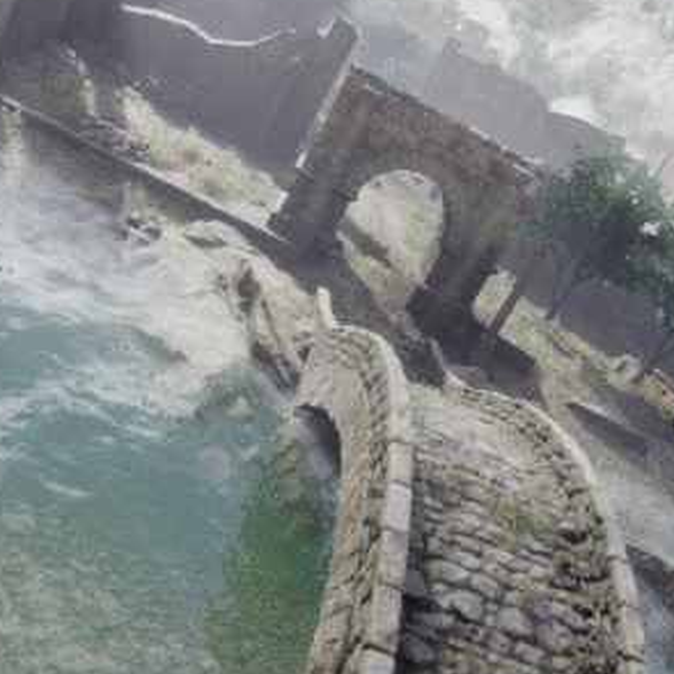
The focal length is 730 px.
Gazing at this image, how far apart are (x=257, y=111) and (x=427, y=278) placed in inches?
540

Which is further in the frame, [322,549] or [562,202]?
[562,202]

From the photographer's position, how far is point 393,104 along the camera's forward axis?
23.5 meters

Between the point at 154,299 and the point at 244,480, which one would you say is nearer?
the point at 244,480

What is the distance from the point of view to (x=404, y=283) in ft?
91.1

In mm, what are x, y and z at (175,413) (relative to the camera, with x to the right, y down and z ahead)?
(-3504, 1645, 16911)

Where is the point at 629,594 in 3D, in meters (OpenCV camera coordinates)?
(4.20, 3.64, 10.30)

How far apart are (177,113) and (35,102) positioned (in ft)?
24.5

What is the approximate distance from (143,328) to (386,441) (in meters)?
9.97

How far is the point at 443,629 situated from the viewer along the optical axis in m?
9.51

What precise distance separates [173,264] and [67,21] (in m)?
13.7

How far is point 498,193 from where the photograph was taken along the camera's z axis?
24.5 m

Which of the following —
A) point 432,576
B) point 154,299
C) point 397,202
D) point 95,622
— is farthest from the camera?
point 397,202

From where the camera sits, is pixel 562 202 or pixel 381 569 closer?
pixel 381 569

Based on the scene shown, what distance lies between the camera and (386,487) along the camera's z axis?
32.1ft

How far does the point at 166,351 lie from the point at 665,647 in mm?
14887

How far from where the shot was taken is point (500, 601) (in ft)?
33.2

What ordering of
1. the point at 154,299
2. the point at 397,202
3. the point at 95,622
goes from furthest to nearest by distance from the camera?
the point at 397,202 > the point at 154,299 > the point at 95,622

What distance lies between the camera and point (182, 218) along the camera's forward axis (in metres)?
23.4

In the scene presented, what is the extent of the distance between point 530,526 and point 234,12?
5682cm

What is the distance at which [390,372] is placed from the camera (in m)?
11.9

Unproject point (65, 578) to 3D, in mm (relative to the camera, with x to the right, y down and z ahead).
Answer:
(-4167, 3729, 12193)

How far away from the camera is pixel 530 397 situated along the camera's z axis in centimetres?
2629
